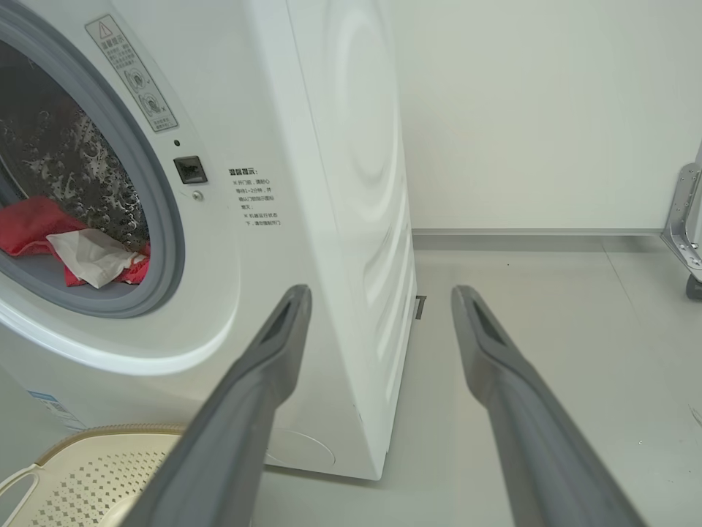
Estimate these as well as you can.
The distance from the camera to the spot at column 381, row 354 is 50.9 cm.
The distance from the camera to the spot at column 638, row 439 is 51.0 cm.
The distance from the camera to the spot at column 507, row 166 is 85.3 cm.
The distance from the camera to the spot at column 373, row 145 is 48.0 cm.
